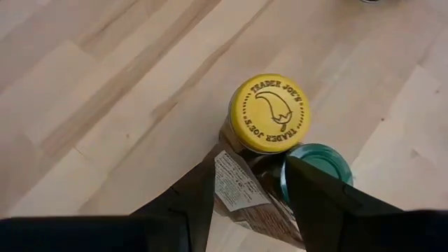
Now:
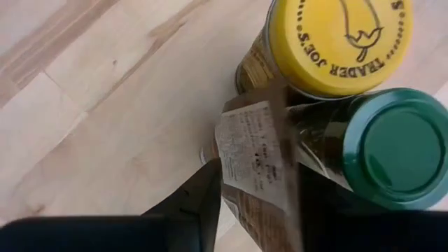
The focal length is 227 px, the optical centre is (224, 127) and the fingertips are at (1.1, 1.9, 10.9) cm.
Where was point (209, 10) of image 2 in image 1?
[194, 92]
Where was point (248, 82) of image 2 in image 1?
[226, 142]
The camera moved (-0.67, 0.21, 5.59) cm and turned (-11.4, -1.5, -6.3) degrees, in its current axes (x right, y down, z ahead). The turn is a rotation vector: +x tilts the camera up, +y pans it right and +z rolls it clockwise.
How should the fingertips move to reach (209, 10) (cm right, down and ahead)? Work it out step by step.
In image 1: (194, 92)
Lens distortion: small
Without the rotation = (194, 92) rotated by (11.4, 1.5, 6.3) degrees = (205, 41)
Disparity in y = 41 − 10 = 31 px
Pixels from centre = 41 − 127 = -86 px
Depth = (focal length × move down − pixels from centre × move ahead) / disparity = (227 × 0.21 − (-86) × 5.59) / 31 = (47.67 − (-480.74)) / 31 = 528.41 / 31 = 17.0 cm
Right of the camera = (x − centre x) × depth / focal length = (209 − 224) × 17.0 / 227 = -1.1 cm
Down from the camera = (y − centre y) × depth / focal length = (10 − 127) × 17.0 / 227 = -8.8 cm
From the fingertips = (right, down, depth) − fingertips = (-1.1, -8.8, 17.0) − (1.1, 1.9, 10.9) = (-2.2, -10.7, 6.1) cm
Between the fingers? no
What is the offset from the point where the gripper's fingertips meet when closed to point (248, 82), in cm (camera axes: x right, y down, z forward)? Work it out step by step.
In image 1: (226, 142)
Lens distortion: small
Without the rotation = (226, 142) rotated by (11.4, 1.5, 6.3) degrees = (233, 97)
Disparity in x = 233 − 248 = -15 px
Pixels from centre = 233 − 224 = 9 px
Depth = (focal length × move right − pixels from centre × move ahead) / disparity = (227 × (-0.67) − 9 × 5.59) / (-15) = (-152.09 − 50.31) / (-15) = -202.4 / (-15) = 13.5 cm
Right of the camera = (x − centre x) × depth / focal length = (248 − 224) × 13.5 / 227 = 1.4 cm
Down from the camera = (y − centre y) × depth / focal length = (82 − 127) × 13.5 / 227 = -2.7 cm
From the fingertips = (right, down, depth) − fingertips = (1.4, -2.7, 13.5) − (1.1, 1.9, 10.9) = (0.3, -4.6, 2.6) cm
Between the fingers? no
